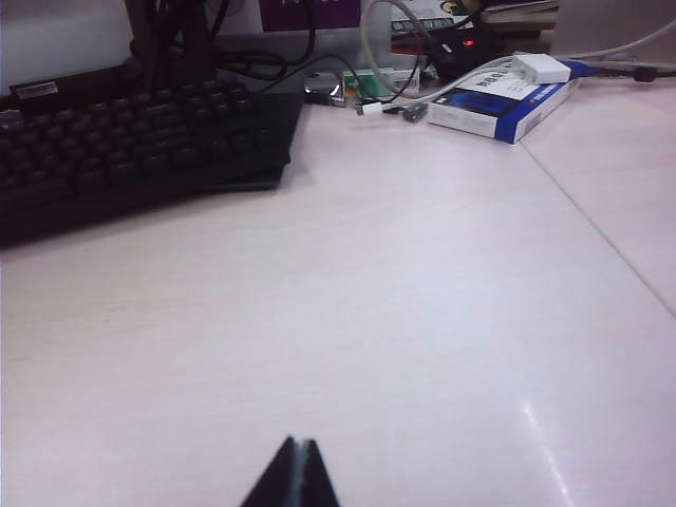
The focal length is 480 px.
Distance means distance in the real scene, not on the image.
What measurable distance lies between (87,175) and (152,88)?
0.177m

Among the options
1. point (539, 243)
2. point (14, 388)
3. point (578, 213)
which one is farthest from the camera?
point (578, 213)

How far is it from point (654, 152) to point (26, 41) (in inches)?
25.11

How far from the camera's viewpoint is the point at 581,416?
0.765 feet

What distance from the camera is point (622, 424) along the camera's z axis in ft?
0.751

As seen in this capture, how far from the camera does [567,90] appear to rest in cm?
54.0

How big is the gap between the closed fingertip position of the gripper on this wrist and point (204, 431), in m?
0.161

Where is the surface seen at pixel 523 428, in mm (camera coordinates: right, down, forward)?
(84, 83, 229)

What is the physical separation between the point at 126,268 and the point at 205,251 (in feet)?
0.179

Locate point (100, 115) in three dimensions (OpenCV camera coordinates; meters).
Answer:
(-0.217, -0.123, 0.425)

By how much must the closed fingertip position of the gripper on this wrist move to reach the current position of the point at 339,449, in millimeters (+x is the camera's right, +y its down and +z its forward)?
(6, 53, 130)

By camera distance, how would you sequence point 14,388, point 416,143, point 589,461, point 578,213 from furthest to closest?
point 416,143, point 578,213, point 14,388, point 589,461

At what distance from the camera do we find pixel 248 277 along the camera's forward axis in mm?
326

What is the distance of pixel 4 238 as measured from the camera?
0.348 metres

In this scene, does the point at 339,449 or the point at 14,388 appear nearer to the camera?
the point at 339,449

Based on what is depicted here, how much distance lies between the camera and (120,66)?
0.535 meters

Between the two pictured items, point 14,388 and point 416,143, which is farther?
point 416,143

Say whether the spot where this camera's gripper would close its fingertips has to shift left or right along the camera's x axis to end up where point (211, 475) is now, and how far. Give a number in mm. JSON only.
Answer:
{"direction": "left", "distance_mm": 52}

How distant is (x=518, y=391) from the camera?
0.246 metres

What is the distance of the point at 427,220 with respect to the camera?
37.2 cm

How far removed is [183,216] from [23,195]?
0.358 feet

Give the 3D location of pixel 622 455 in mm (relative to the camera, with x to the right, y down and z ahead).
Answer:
(124, 91, 217)

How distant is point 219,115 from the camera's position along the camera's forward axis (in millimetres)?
427

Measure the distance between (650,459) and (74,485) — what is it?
259 millimetres

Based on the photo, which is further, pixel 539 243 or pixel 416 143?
pixel 416 143

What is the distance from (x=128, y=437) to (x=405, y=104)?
0.440 meters

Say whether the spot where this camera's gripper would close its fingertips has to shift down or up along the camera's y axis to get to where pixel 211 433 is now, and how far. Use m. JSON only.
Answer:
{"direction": "down", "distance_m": 0.049}
